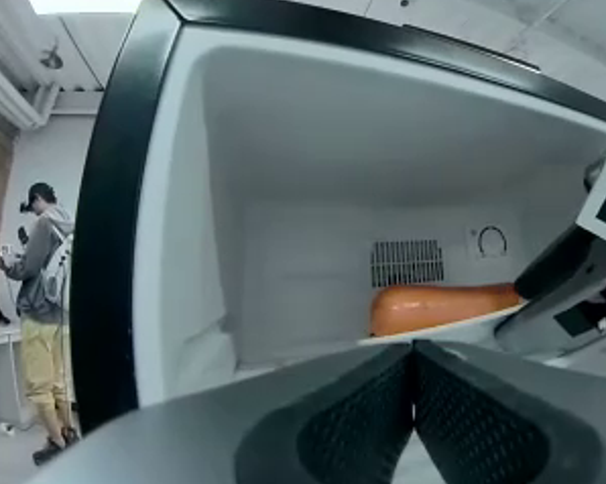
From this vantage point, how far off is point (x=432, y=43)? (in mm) About 118 millimeters.
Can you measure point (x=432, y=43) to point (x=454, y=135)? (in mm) Best guess: 63 millimeters.
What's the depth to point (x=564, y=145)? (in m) About 0.161 meters from the camera.
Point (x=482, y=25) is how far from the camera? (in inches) 56.1 inches.
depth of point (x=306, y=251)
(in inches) Looks like 11.9 inches.
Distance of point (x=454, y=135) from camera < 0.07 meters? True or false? false
